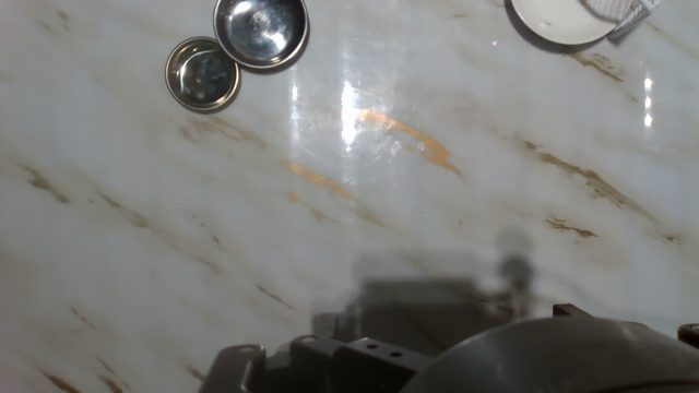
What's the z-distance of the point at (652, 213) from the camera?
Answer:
43 cm
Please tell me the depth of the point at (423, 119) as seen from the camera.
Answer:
43 cm
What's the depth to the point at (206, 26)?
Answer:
42 cm
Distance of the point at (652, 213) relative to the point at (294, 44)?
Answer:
34 cm
